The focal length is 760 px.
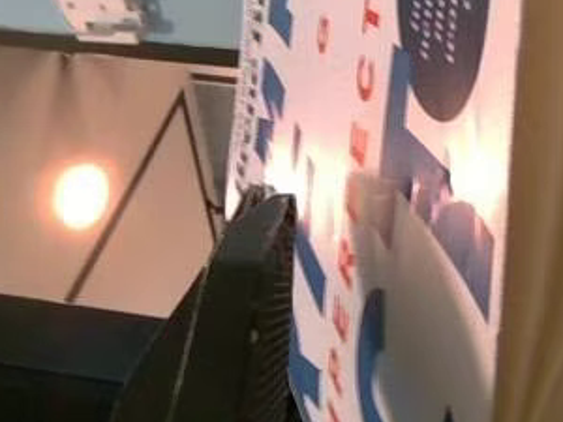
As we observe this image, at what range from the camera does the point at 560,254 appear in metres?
0.063

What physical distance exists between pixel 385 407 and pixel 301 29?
0.077 m

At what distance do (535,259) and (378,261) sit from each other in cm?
4.4

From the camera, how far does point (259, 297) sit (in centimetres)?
8.5

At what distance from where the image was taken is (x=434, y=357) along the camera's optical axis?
83mm

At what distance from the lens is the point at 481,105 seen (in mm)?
67

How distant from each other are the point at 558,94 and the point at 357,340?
0.065m

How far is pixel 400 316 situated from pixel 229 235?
0.96 inches

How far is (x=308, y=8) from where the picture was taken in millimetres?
143

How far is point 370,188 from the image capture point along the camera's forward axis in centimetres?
10.9

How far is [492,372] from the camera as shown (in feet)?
0.219

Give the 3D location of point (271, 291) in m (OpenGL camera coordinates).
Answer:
(-0.001, -0.009, -0.093)

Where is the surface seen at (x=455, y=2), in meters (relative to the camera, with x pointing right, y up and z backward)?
(0.018, 0.021, -0.075)

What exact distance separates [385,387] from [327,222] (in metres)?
0.033

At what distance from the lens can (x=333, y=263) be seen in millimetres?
126

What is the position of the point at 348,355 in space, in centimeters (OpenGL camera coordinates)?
(1.1, -2.2, -12.1)

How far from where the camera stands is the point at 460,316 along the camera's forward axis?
7.4 cm
